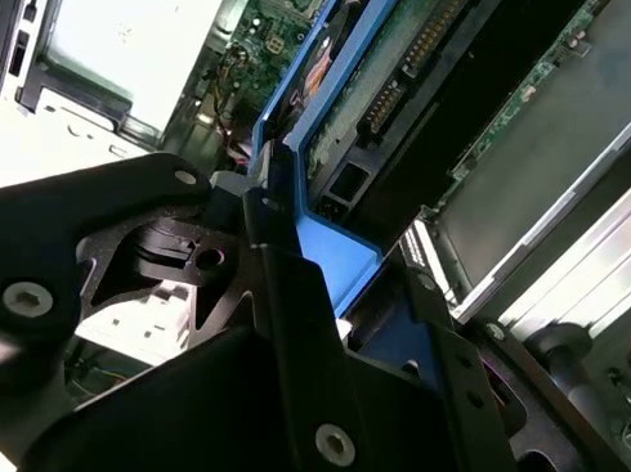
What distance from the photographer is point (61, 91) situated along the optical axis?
276 mm

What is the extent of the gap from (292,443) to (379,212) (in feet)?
0.279

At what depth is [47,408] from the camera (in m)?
0.065

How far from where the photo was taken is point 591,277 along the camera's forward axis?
56.4cm

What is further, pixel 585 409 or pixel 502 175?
pixel 585 409

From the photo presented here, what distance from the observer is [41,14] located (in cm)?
25.6

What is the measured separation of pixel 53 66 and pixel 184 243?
230mm

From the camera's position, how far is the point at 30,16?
0.254m

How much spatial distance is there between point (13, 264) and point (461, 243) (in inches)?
15.53

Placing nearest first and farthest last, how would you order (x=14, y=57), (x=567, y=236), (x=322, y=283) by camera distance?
1. (x=322, y=283)
2. (x=14, y=57)
3. (x=567, y=236)

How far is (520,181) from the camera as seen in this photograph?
39.3cm

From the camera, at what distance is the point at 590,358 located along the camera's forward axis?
1.962 ft

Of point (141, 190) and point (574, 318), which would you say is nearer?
point (141, 190)

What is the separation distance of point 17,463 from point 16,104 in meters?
0.278

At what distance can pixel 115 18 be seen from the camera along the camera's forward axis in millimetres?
267

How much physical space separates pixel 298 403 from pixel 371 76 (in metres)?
0.098

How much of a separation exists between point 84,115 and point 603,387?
6.232ft

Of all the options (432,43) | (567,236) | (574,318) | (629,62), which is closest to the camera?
(432,43)

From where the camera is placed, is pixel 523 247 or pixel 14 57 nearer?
pixel 14 57

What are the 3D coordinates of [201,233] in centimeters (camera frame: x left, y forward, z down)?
(2.4, 10.6, -0.1)

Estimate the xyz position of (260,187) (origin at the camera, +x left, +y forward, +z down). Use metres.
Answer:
(0.013, 0.122, -0.012)

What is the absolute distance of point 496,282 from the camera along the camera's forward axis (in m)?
0.351

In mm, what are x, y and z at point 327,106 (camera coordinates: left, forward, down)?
(-4, 154, -39)
